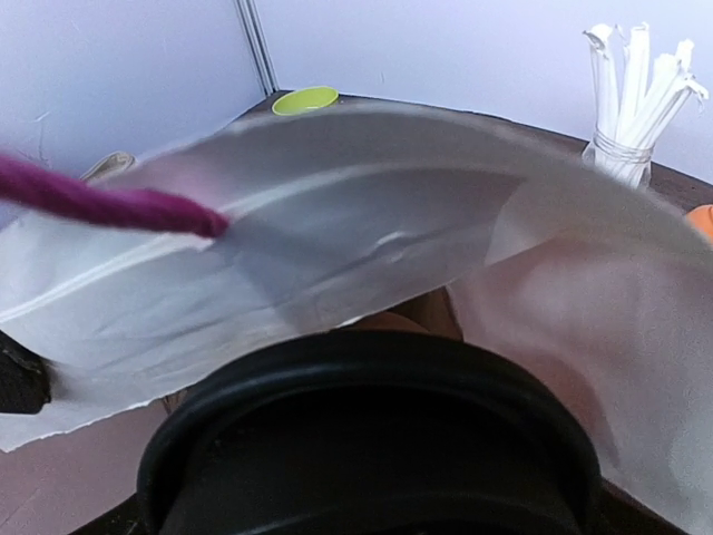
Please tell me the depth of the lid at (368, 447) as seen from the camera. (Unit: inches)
I'd estimate 1.8 inches.
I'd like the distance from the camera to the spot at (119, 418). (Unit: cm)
I'd estimate 30.2 centimeters.
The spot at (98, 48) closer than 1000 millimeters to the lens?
Yes
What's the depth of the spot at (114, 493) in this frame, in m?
Looks like 0.250 meters.
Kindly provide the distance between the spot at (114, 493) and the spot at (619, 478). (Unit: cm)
Best guess: 42.6 centimeters.
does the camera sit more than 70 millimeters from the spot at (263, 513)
No
